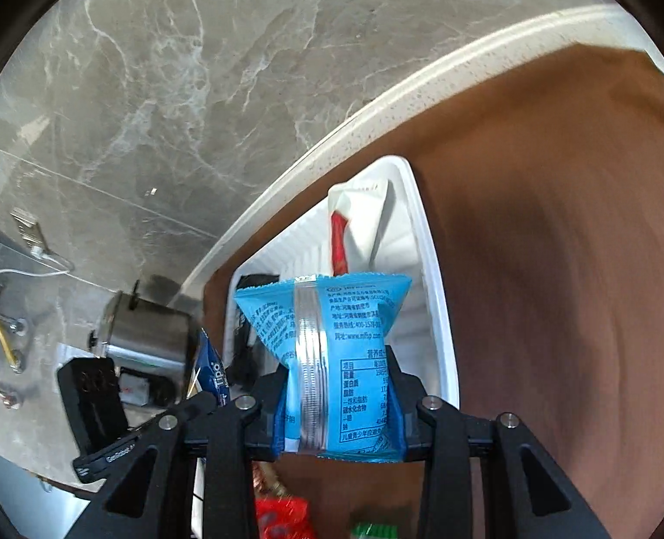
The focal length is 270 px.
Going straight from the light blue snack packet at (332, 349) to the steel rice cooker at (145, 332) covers 480 mm.
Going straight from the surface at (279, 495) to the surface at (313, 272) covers 232 mm.
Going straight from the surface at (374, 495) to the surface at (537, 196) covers 226 mm.
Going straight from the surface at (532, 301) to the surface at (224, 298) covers 383 mm.
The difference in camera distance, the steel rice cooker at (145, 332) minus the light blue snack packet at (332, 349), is 315 mm.
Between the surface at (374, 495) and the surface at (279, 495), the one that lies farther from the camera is the surface at (279, 495).
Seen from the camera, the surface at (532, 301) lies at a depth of 112 mm.
